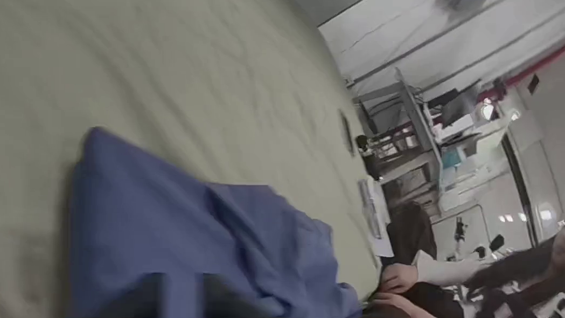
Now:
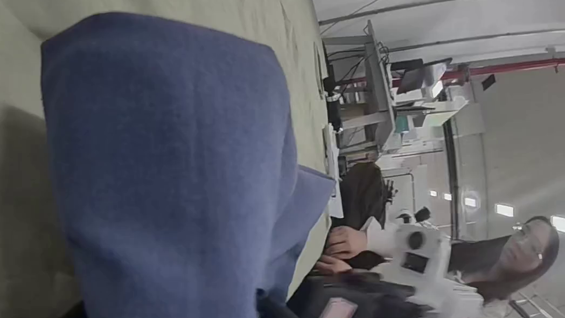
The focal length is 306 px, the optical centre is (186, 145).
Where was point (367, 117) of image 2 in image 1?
[415, 160]
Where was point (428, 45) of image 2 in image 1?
[458, 72]
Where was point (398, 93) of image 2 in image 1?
[443, 128]
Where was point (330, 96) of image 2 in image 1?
[365, 151]
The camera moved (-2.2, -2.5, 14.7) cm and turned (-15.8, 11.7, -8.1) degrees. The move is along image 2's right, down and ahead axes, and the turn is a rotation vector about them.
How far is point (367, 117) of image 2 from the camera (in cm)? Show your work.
Match in image 1: (415, 160)
Lens distortion: too large to triangulate
Estimated depth ≈ 167.4 cm
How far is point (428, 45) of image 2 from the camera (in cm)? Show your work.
Match in image 1: (458, 72)
Lens distortion: too large to triangulate
Estimated depth ≈ 182.7 cm
